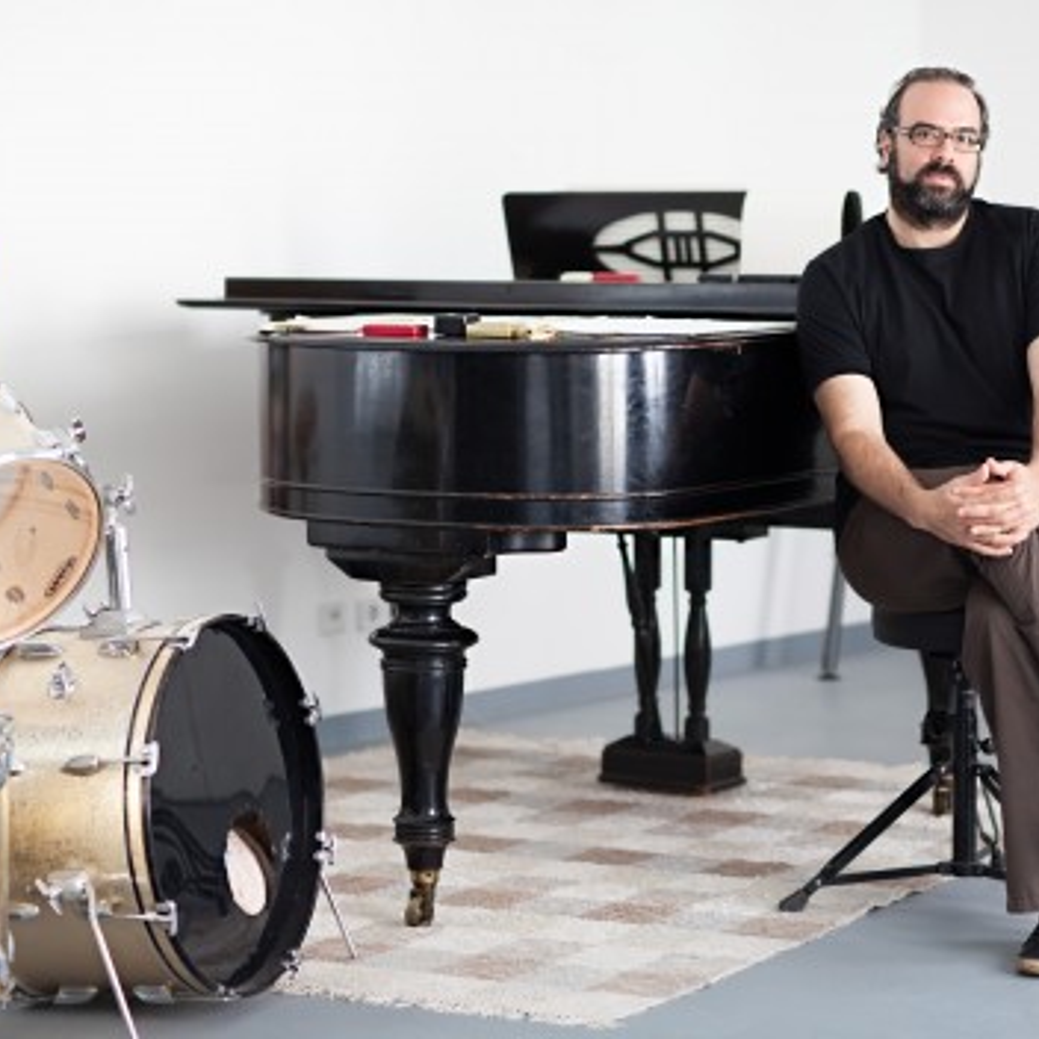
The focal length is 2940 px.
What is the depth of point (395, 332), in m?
4.391
